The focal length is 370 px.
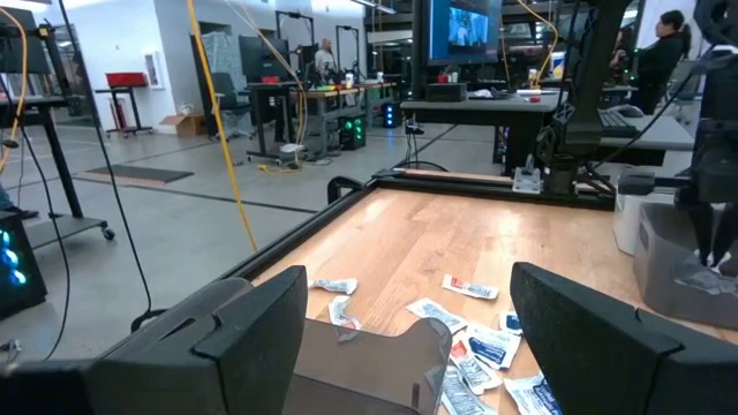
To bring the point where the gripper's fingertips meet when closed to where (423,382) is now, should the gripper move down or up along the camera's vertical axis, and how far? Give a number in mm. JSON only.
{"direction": "down", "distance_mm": 120}

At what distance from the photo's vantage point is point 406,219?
63.7 centimetres

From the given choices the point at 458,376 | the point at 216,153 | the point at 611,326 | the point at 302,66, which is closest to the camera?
the point at 611,326

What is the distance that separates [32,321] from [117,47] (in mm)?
4815

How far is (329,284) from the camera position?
1.449ft

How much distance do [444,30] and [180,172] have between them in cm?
393.1

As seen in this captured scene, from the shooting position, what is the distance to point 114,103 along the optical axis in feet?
17.474

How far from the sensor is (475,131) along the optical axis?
4.864m

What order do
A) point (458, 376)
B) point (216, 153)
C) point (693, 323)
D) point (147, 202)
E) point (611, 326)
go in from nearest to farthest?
point (611, 326) < point (458, 376) < point (693, 323) < point (147, 202) < point (216, 153)

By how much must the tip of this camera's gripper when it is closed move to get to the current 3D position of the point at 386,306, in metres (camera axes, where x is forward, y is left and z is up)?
(0.296, -0.006, -0.084)

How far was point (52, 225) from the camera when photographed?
2632mm

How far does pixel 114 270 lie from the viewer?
2.219 metres

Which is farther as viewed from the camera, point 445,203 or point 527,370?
point 445,203

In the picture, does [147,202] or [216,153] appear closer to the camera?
[147,202]

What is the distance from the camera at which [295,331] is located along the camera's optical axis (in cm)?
9.4

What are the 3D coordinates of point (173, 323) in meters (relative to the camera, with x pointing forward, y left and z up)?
(0.262, 0.141, -0.079)

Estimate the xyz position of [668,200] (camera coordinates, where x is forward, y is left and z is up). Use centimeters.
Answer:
(47.5, -38.1, 1.5)

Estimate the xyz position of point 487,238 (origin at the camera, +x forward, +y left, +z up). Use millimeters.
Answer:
(566, -174, -40)

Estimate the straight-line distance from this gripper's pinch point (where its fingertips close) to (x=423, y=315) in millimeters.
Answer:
295

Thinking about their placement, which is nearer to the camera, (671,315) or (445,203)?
(671,315)

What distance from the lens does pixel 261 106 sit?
178.51 inches

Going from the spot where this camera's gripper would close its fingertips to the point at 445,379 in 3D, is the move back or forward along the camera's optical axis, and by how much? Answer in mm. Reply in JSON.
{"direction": "forward", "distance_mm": 193}

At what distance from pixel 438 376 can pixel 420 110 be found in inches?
39.56

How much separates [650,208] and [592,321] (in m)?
0.489

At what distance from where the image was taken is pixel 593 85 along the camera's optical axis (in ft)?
1.958

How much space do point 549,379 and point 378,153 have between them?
4788mm

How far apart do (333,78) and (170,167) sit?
2236 mm
